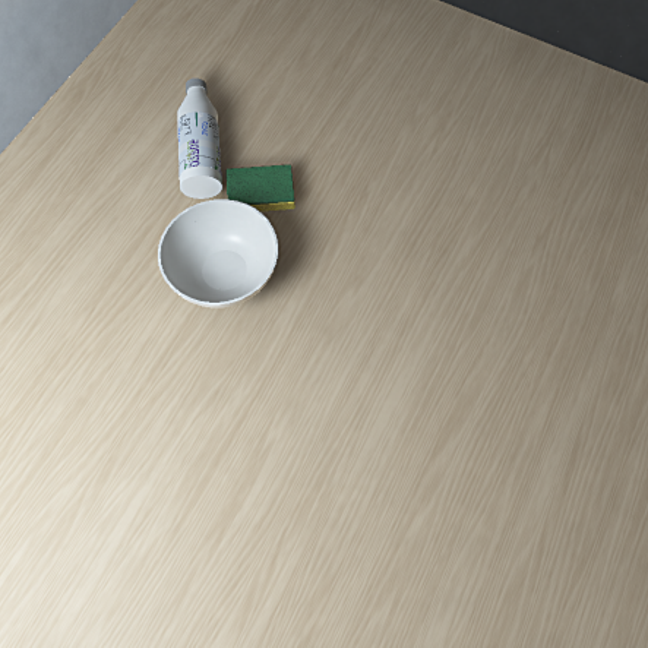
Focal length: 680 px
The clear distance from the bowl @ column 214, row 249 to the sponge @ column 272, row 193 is 0.9 in.
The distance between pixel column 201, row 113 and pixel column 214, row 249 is 7.7 in.
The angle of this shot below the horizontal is 68 deg.
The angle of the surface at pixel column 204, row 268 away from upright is 85 deg.
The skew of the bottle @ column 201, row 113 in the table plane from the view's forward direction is 6 deg.
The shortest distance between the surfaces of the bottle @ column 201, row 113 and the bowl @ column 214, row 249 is 1.7 in.
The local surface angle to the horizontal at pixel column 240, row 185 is 0 deg.
